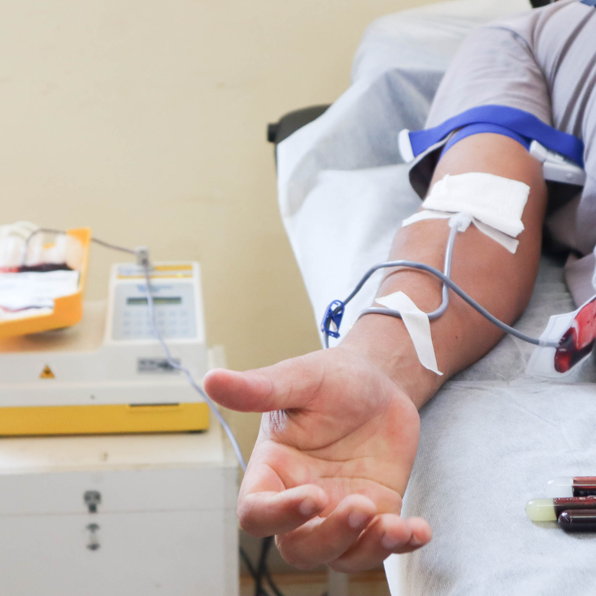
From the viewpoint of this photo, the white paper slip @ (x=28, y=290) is 51.7 inches away.
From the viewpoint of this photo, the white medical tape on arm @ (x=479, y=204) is 41.3 inches away.
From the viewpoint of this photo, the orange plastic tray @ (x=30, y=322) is 49.8 inches away.
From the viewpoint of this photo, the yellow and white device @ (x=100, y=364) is 51.8 inches away.
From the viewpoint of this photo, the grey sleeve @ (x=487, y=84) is 45.8 inches away.
